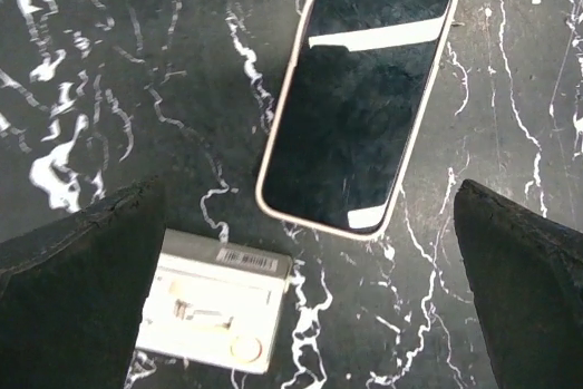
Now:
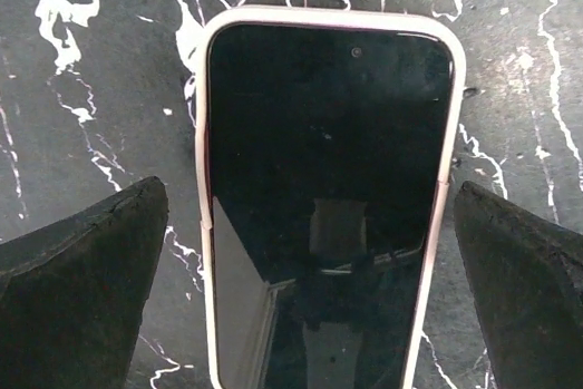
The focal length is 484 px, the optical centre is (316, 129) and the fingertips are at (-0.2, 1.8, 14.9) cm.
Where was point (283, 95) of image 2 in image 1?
out of view
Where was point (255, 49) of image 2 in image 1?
out of view
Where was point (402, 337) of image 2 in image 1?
[390, 176]
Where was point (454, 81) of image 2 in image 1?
[451, 4]
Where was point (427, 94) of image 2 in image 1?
[436, 8]
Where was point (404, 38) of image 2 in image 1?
out of view
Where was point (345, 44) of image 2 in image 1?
out of view
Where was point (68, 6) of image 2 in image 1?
out of view
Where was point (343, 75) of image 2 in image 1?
out of view
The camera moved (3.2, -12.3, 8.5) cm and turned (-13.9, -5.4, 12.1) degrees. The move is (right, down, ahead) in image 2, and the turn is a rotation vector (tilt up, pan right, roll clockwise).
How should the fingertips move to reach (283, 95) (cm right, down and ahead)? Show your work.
Same point in image 1: out of view, so can't triangulate
Depth ≈ 13.7 cm
Right of the camera = (x - centre x) · depth / focal length = (283 - 316) · 13.7 / 484 = -0.9 cm
Down from the camera = (y - centre y) · depth / focal length = (95 - 129) · 13.7 / 484 = -1.0 cm
From the fingertips = (right, down, depth) - fingertips = (-0.9, -1.0, 13.7) - (-0.2, 1.8, 14.9) = (-0.7, -2.8, -1.2) cm
Between the fingers? no
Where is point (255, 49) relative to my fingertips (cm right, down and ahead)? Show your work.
Same point in image 1: out of view, so can't triangulate
Depth ≈ 13.2 cm
Right of the camera = (x - centre x) · depth / focal length = (255 - 316) · 13.2 / 484 = -1.7 cm
Down from the camera = (y - centre y) · depth / focal length = (49 - 129) · 13.2 / 484 = -2.2 cm
From the fingertips = (right, down, depth) - fingertips = (-1.7, -2.2, 13.2) - (-0.2, 1.8, 14.9) = (-1.5, -4.0, -1.7) cm
Between the fingers? no
